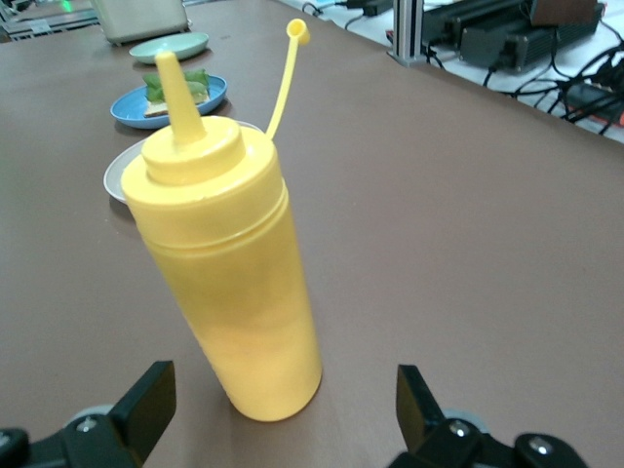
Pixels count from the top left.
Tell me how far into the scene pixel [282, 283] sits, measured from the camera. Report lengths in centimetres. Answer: It's 16.3 centimetres away.
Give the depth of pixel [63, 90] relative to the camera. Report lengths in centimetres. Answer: Close to 83.7 centimetres.
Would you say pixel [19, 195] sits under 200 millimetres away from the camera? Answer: No.
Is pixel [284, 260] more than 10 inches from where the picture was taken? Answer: No.
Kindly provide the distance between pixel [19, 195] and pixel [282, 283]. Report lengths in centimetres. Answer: Just about 49.7 centimetres.
